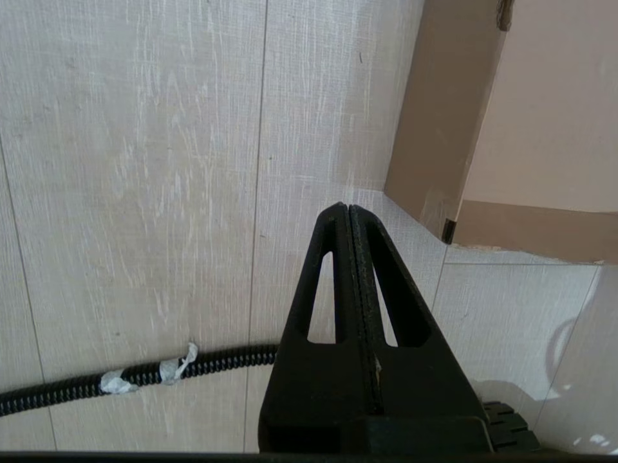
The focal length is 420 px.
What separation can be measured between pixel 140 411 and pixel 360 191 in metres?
0.333

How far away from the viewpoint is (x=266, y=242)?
0.403 meters

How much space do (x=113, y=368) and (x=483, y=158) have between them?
1.387 ft

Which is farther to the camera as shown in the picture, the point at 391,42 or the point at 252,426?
the point at 252,426

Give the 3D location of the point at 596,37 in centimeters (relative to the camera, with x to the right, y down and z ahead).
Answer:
(26.0, -17.5, 37.8)

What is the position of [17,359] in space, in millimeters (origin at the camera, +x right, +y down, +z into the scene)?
(-284, 124, 405)

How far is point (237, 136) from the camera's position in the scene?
0.363 meters

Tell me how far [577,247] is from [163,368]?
389mm

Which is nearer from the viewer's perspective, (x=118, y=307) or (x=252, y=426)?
(x=118, y=307)

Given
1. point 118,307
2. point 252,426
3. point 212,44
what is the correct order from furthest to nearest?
point 252,426, point 118,307, point 212,44

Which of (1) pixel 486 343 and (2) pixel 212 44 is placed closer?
(2) pixel 212 44

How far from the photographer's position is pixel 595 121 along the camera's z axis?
0.407 metres

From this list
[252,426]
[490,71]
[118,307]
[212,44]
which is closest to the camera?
[490,71]

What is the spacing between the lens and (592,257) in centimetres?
32.0

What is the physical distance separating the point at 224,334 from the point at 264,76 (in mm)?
254

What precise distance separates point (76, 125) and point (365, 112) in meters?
0.241

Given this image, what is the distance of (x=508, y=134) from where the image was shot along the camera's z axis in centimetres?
39.7

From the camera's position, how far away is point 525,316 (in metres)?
0.491

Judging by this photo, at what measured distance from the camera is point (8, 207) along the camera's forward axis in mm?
353

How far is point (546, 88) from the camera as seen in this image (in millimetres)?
387

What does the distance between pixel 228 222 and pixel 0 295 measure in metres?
0.217

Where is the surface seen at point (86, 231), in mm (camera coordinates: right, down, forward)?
(-197, 0, 371)

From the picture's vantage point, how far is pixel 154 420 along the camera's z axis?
1.504 feet
